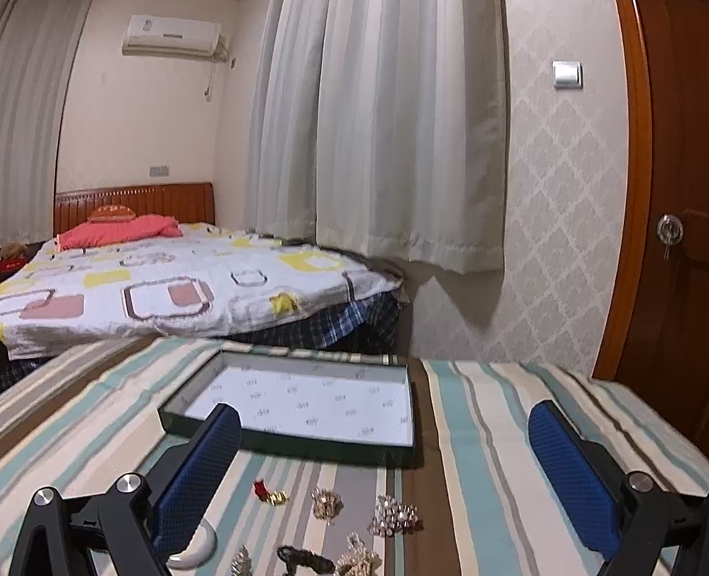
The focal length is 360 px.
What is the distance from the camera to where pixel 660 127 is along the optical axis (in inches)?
21.70

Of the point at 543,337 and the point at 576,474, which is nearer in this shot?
the point at 576,474

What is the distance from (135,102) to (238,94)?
885 millimetres

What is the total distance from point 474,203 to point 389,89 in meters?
0.524

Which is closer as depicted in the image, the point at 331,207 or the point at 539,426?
the point at 539,426

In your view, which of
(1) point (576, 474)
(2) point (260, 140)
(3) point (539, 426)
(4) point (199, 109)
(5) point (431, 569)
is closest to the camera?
(1) point (576, 474)

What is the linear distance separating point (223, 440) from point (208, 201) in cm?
303.6

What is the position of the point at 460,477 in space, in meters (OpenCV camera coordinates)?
(0.118, 0.214, 0.349)

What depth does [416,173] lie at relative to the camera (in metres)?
1.119

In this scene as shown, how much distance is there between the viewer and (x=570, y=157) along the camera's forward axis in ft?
2.528

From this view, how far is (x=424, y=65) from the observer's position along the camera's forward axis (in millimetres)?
1005

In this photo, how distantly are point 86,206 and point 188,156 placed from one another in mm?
959

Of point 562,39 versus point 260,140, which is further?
point 260,140

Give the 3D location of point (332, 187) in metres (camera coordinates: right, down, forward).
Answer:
(-0.092, -0.413, 1.415)

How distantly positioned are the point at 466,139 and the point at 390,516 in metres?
0.912

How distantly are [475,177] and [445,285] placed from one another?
0.382m

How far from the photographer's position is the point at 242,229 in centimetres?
243.4

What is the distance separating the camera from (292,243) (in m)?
1.687

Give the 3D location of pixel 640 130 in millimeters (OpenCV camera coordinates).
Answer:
(684, -405, 593)

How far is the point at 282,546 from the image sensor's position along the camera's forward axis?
0.248 meters

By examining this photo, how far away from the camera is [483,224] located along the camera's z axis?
3.093ft

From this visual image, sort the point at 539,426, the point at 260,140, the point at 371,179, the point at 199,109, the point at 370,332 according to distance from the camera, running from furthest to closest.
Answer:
the point at 199,109, the point at 260,140, the point at 370,332, the point at 371,179, the point at 539,426

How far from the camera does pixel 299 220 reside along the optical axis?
1.601 meters
